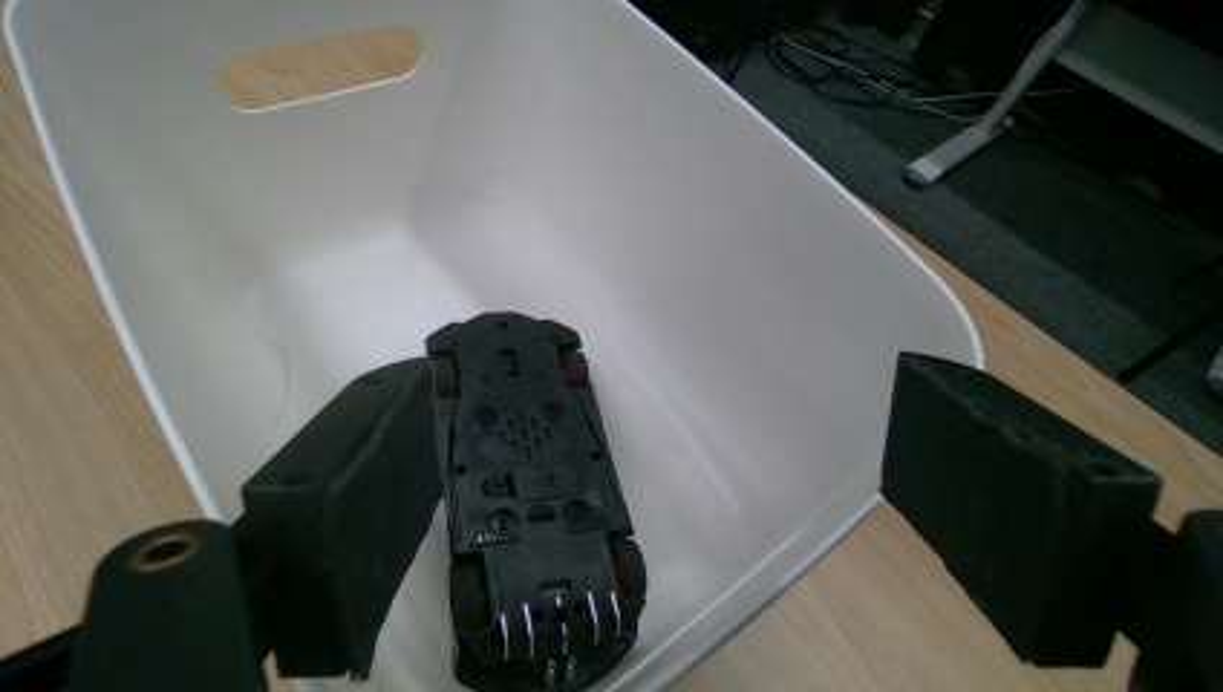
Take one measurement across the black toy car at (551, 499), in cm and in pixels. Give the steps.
Real size: about 6.0 cm
Edges: (449, 508), (622, 494)
Size in the image = sqrt((622 - 449)^2 + (508 - 494)^2) = 174 px
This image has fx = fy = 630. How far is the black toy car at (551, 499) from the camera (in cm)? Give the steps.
Distance = focal length * real size / size in the image = 630 * 6.0 / 174 = 21.7 cm
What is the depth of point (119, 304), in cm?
13.1
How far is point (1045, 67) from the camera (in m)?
1.588
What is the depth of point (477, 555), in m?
0.204
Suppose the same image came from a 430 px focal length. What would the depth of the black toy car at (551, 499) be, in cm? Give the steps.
Distance = focal length * real size / size in the image = 430 * 6.0 / 174 = 14.8 cm
